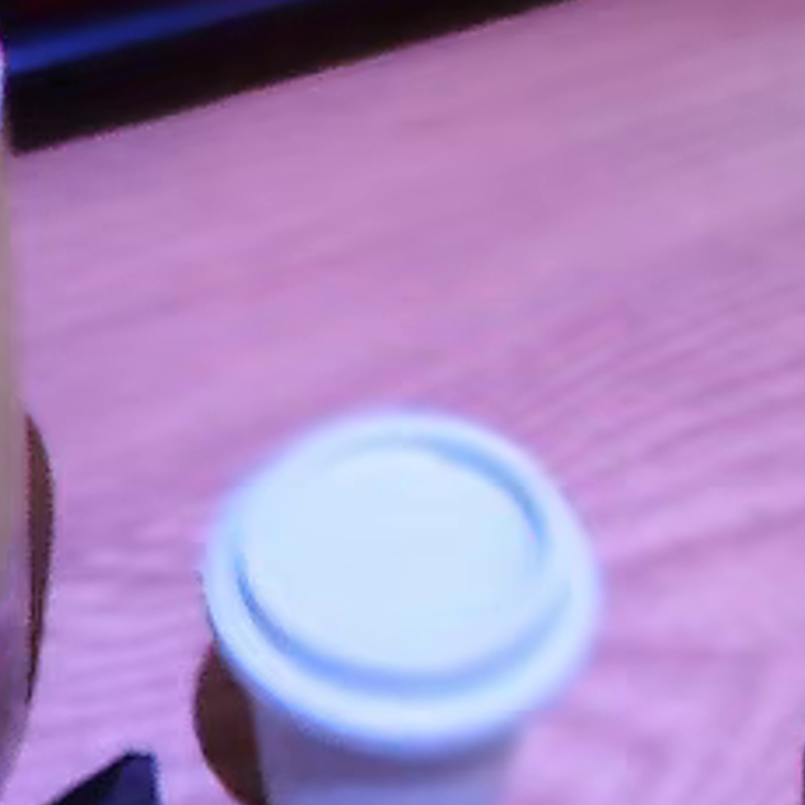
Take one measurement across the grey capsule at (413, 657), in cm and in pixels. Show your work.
True span: about 3.5 cm
Endpoints: (207, 532), (527, 727)
Span in pixels = sqrt((527 - 207)^2 + (727 - 532)^2) = 375 px
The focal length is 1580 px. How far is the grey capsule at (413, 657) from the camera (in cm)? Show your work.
Depth = focal length * true span / span in pixels = 1580 * 3.5 / 375 = 14.7 cm
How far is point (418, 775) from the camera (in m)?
0.14
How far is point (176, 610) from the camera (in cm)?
19.0
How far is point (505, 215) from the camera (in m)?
0.25
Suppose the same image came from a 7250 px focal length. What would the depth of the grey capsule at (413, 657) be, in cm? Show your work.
Depth = focal length * true span / span in pixels = 7250 * 3.5 / 375 = 67.7 cm
